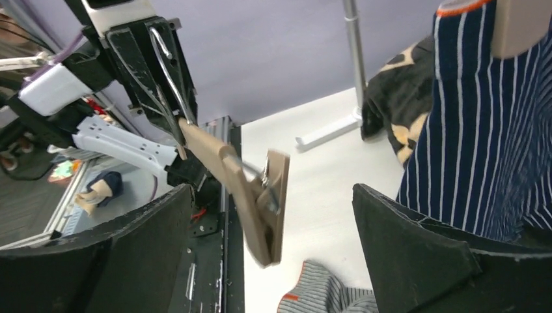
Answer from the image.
The clip @ column 259, row 195 sits 2.5 centimeters from the gripper's fingertips.
